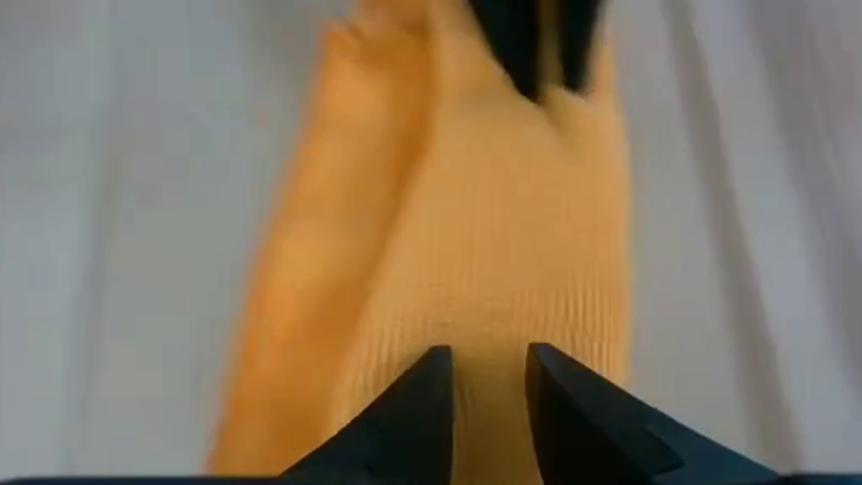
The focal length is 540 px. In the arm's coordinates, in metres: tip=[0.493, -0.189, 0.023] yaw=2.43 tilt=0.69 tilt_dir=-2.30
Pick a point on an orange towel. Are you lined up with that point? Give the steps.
Orange towel: pixel (447, 243)
Where the gripper would land, going straight down: (482, 374)
Offset right in the picture: about -0.007 m
Offset up in the picture: about 0.031 m
Picture right, in the arm's axes = (cos(yaw), sin(yaw)) = (cos(2.43), sin(2.43)) = (-0.757, 0.653)
Picture up, in the arm's axes = (-sin(yaw), cos(yaw)) = (-0.653, -0.757)
Move = offset right * picture right + offset up * picture up = -0.007 * (-0.757, 0.653) + 0.031 * (-0.653, -0.757) = (-0.015, -0.028) m
Goal = tip + move = (0.493, -0.189) + (-0.015, -0.028) = (0.478, -0.217) m
Length of the move = sqrt((-0.015)^2 + (-0.028)^2) = 0.032 m
Lined up (within 0.02 m)? 0.032 >= 0.02, so no
